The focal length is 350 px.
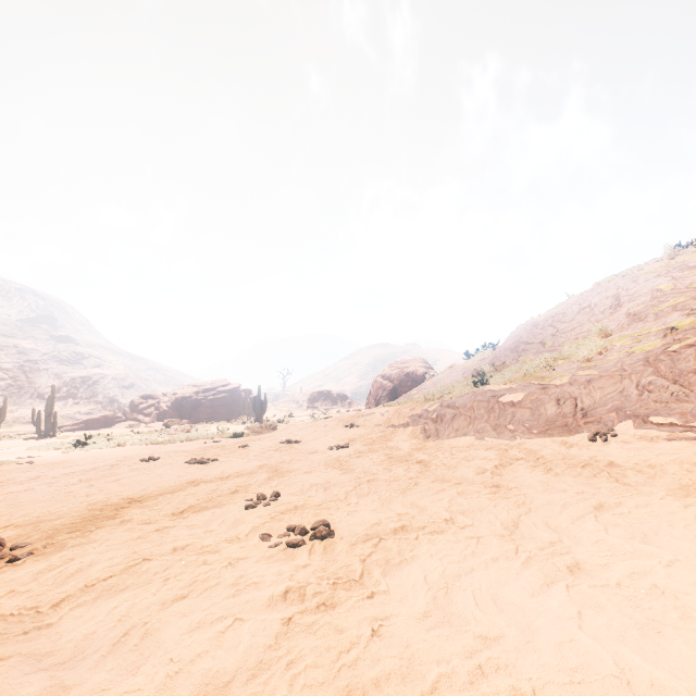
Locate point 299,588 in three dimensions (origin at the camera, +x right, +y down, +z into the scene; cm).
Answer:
(-32, 157, 228)

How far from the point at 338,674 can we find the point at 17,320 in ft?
350

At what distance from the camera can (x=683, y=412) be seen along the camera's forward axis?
521 centimetres

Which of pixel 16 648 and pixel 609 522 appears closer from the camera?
pixel 16 648

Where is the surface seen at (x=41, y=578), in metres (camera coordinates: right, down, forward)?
(-2.36, 1.77, 2.68)

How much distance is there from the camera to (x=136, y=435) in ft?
67.3

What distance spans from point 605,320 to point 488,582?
1083 cm

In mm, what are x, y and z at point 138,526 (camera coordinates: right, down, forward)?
(-2236, 1911, 3717)

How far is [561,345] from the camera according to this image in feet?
34.4

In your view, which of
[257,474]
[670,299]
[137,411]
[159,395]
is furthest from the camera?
[159,395]

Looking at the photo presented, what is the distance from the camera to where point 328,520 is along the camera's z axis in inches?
142

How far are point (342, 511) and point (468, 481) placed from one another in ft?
6.58

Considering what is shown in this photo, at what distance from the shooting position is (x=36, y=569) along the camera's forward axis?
9.32 ft

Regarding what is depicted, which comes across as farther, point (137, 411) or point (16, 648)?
point (137, 411)

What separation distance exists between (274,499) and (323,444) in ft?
15.7

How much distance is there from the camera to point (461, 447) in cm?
707

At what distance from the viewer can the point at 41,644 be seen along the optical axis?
6.16 ft

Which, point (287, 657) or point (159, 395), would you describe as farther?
point (159, 395)

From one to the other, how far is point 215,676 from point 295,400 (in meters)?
50.2

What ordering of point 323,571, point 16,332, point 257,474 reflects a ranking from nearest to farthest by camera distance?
point 323,571
point 257,474
point 16,332

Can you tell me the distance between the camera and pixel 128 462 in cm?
900

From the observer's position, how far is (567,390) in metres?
7.17

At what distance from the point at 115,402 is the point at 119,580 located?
71.4 metres
